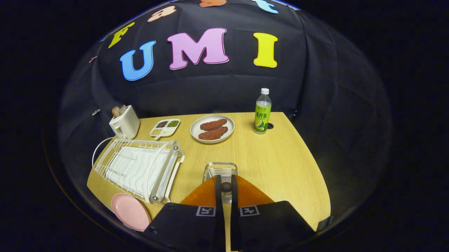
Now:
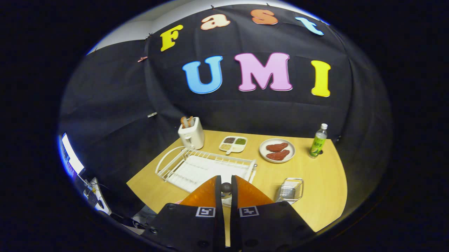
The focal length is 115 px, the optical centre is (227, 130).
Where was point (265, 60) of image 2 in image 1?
[198, 36]
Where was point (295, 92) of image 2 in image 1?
[235, 65]
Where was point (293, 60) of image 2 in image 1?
[231, 33]
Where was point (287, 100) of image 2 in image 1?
[224, 73]
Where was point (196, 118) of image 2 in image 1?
[129, 106]
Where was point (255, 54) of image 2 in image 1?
[188, 33]
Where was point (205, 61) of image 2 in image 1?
[140, 48]
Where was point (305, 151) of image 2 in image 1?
[249, 126]
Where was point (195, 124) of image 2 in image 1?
[124, 112]
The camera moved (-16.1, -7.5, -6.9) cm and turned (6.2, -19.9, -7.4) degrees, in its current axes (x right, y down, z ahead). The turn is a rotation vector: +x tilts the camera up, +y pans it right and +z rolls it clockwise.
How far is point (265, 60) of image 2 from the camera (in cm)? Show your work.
Match in image 1: (198, 36)
Lens distortion: too large to triangulate
Estimated depth ≈ 54.8 cm
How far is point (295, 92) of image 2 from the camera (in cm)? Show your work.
Match in image 1: (235, 65)
Lens distortion: too large to triangulate
Estimated depth ≈ 60.7 cm
